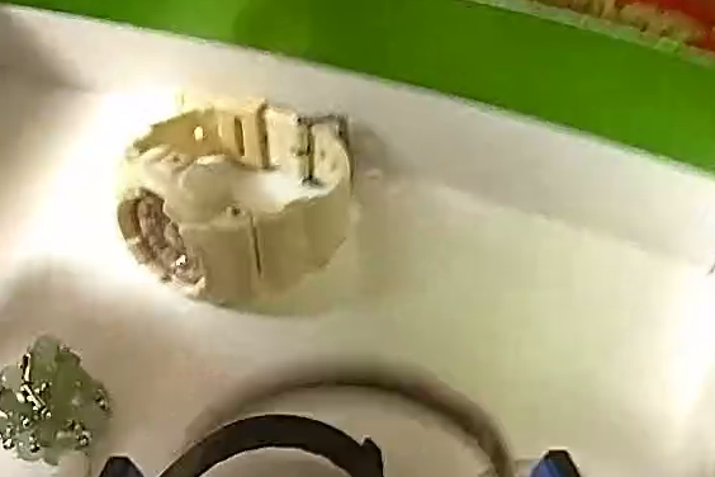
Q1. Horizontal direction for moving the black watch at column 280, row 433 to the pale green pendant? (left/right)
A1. left

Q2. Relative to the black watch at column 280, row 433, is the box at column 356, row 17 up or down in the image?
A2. up

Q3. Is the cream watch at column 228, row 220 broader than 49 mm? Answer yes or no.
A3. yes

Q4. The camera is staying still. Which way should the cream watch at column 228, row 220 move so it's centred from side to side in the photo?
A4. right

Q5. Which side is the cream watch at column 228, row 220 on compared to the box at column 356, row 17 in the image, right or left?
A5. left

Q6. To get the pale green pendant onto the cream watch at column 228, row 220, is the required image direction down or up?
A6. up

